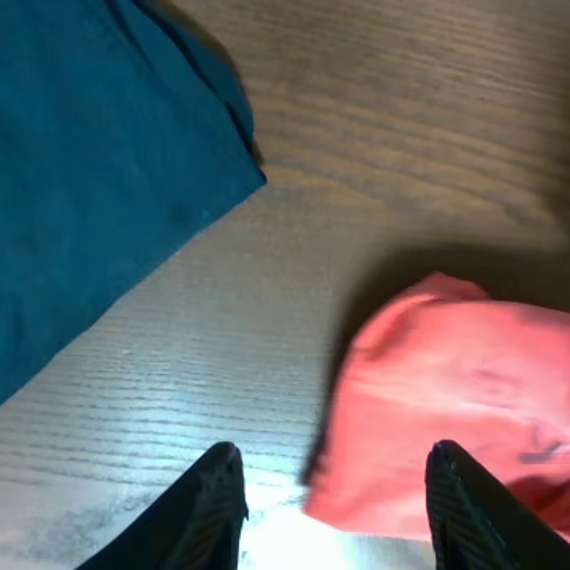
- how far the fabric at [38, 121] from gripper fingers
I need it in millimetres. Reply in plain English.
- The fabric at [38, 121] is located 203 millimetres from the end effector's fingertips.
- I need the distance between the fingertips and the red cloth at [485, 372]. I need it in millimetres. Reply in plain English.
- Distance from the claw tips to the red cloth at [485, 372] is estimated at 202 millimetres.
